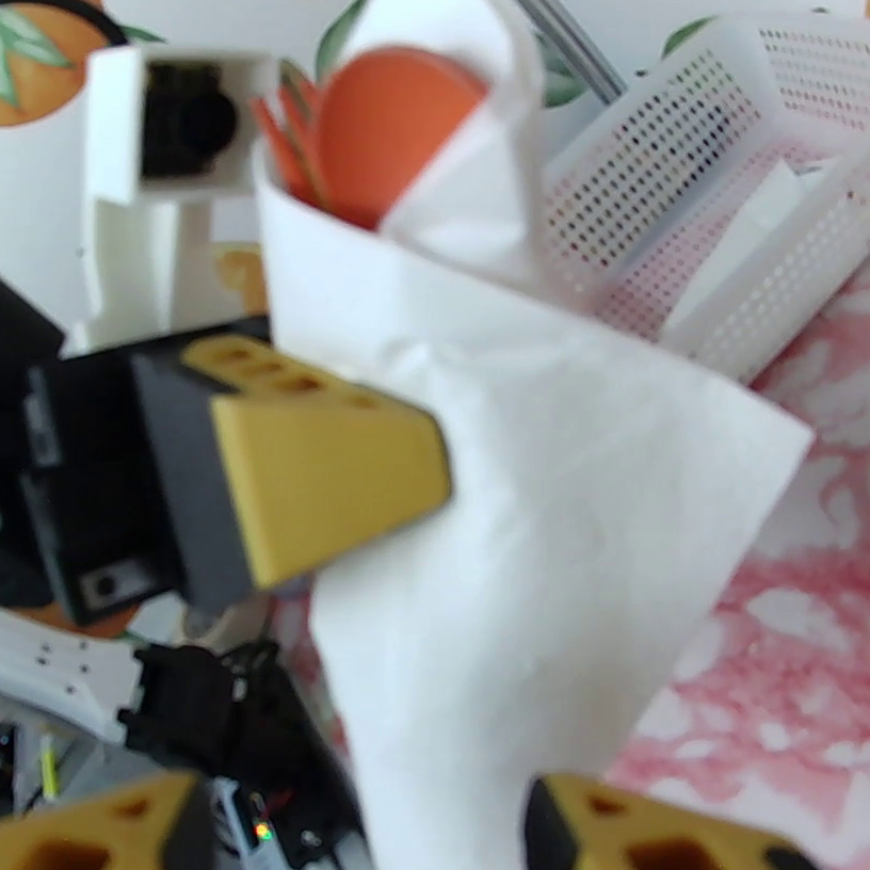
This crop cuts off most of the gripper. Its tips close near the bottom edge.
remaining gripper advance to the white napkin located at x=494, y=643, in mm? Estimated 34 mm.
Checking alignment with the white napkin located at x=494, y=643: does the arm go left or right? Right.
